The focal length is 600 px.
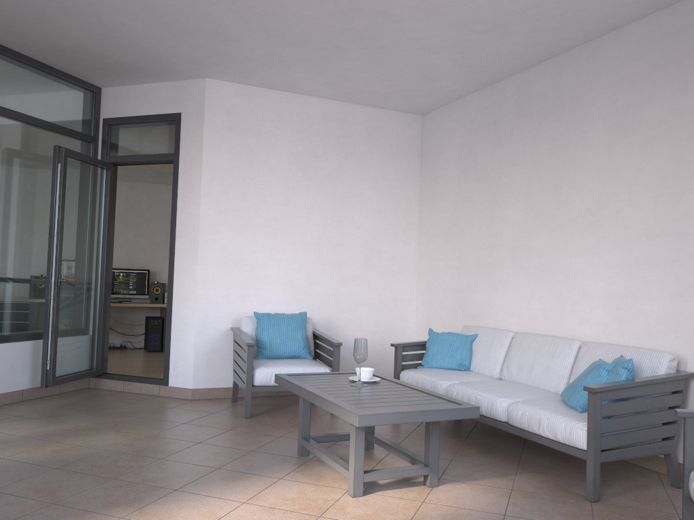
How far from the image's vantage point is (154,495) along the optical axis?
9.83ft

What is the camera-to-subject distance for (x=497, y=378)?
464cm

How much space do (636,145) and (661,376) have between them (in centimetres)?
152

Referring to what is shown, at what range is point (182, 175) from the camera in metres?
5.48

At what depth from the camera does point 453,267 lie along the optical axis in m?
5.75

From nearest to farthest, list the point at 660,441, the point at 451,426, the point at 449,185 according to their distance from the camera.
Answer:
the point at 660,441, the point at 451,426, the point at 449,185

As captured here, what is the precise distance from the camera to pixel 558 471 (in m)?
3.63

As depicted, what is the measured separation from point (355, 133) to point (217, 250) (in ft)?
6.04

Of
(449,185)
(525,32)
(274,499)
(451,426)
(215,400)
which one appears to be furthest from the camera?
(449,185)

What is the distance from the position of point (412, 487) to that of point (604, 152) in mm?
2618

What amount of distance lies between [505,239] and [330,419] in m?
2.08

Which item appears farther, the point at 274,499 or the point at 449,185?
the point at 449,185

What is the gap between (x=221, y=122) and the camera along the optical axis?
5.50 metres

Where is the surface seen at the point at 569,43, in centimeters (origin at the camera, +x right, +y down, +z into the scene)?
(163, -158, 439)

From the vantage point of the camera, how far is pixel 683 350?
357 cm

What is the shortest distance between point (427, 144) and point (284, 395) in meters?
2.94

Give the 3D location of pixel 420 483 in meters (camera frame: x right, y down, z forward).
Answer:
(0.41, 1.24, 3.32)

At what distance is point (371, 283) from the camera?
20.0 feet

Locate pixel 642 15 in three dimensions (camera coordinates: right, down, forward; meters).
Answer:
(1.92, -1.59, 3.91)

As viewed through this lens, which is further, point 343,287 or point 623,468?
point 343,287

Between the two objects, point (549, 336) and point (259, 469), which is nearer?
point (259, 469)

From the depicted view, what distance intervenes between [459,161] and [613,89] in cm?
179

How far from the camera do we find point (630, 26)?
4030 millimetres
